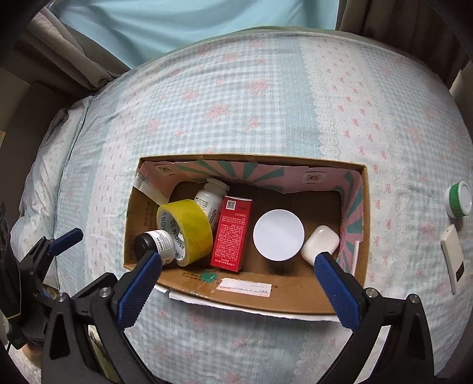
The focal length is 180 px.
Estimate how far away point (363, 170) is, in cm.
16.2
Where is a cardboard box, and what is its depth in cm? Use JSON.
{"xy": [284, 298], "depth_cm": 17.4}
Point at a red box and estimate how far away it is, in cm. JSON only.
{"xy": [232, 233], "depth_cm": 24.8}
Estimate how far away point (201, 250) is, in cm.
23.6
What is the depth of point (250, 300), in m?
0.172
